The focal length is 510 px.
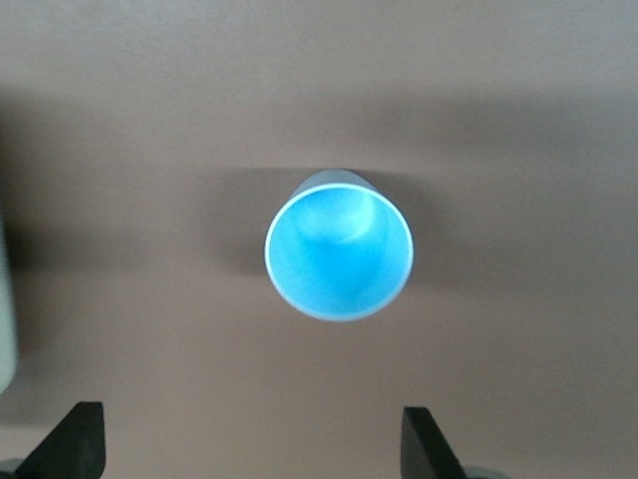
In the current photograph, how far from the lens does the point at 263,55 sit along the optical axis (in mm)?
310

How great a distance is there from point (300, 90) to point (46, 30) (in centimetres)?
16.3

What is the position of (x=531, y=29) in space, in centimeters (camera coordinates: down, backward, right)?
(-12.5, -30.7, 12.6)

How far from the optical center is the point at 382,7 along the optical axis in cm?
30.2

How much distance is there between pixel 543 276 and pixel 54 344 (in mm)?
369

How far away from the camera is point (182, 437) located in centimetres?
41.3

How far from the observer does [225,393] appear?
39.8 centimetres

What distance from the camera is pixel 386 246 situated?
311 mm

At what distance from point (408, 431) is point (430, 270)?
22.7 centimetres

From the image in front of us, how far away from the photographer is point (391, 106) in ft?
1.056

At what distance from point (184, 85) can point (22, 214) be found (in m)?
0.151

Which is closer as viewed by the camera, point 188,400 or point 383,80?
point 383,80

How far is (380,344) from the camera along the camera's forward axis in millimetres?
382

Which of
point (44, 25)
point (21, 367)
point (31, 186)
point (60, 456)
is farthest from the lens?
point (21, 367)

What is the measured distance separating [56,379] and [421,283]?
0.298 metres

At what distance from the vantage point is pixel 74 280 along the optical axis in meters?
0.363

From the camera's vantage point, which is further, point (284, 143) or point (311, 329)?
point (311, 329)

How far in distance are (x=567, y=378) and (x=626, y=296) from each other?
75 millimetres

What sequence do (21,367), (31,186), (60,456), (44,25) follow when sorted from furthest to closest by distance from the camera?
(21,367) > (31,186) > (44,25) > (60,456)

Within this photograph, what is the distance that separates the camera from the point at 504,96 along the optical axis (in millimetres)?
321

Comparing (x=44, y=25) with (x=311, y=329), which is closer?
(x=44, y=25)

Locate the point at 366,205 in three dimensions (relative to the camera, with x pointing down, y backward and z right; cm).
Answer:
(-2.3, -33.8, 3.1)

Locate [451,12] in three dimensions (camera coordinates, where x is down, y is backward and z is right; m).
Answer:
(-0.134, -0.303, 0.078)
